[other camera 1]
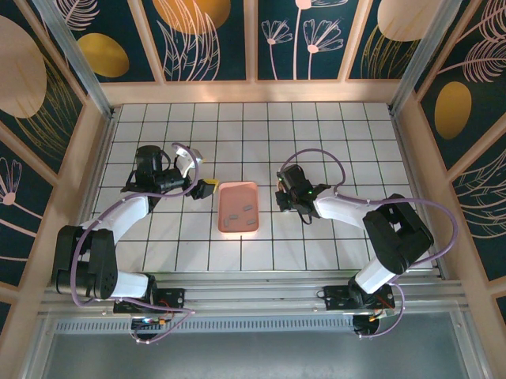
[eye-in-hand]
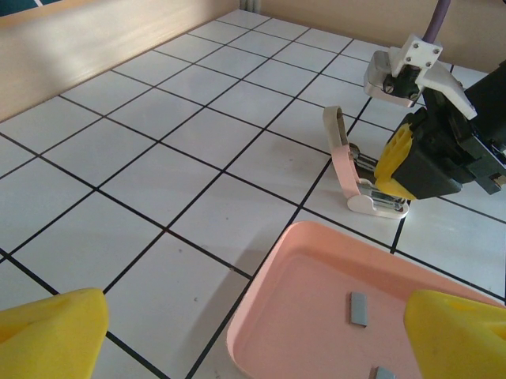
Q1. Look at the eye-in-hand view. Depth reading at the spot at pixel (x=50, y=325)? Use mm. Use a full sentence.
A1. The spot at pixel (x=50, y=325) has a depth from the camera of 70 millimetres.

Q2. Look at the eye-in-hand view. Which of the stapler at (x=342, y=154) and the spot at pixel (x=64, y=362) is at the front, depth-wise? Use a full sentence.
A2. In the comparison between the stapler at (x=342, y=154) and the spot at pixel (x=64, y=362), the closer to the camera is the spot at pixel (x=64, y=362).

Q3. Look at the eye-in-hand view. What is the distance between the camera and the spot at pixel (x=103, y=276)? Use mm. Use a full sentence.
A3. The distance between the camera and the spot at pixel (x=103, y=276) comes out to 273 millimetres.

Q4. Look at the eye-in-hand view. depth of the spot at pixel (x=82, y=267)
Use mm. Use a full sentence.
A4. By my estimate, the spot at pixel (x=82, y=267) is 278 millimetres from the camera.

